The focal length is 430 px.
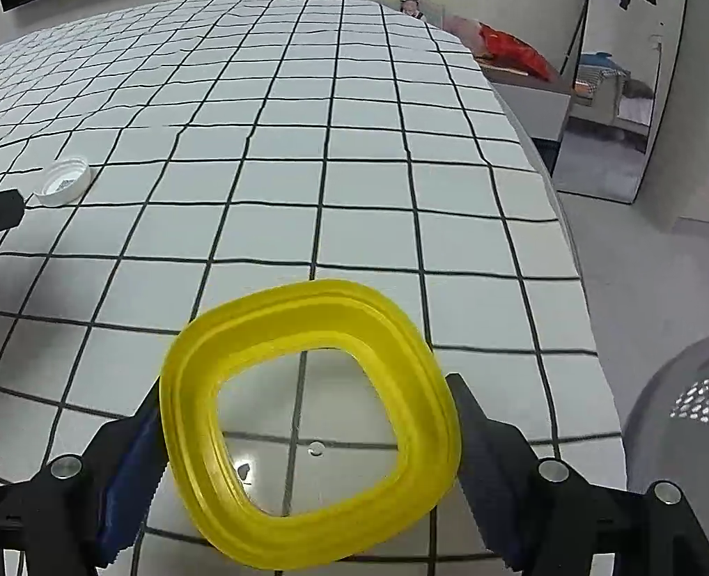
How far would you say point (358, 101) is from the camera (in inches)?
10.85

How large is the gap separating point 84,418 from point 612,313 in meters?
1.290

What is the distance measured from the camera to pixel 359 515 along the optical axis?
8.7 cm

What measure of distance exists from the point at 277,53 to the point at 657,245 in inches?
60.48

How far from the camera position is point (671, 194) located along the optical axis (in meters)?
1.277

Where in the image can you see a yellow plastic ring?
[311, 434]

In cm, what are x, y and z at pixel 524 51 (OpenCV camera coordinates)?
(55.9, -74.2, 113.7)

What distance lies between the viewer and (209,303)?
168 millimetres

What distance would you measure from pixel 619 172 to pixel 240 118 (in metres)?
1.581

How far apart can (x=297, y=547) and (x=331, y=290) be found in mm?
66

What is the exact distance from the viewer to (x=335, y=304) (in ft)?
0.375

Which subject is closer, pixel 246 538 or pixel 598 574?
pixel 246 538

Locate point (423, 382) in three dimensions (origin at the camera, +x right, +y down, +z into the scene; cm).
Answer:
(1.8, 2.4, 10.5)

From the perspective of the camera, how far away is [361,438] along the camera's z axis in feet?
0.452

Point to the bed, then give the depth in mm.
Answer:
[308, 142], 242 mm

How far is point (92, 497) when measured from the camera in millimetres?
61

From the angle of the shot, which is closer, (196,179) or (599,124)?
(196,179)

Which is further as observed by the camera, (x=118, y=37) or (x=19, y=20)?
(x=19, y=20)

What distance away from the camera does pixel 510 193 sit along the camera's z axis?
22.1 centimetres
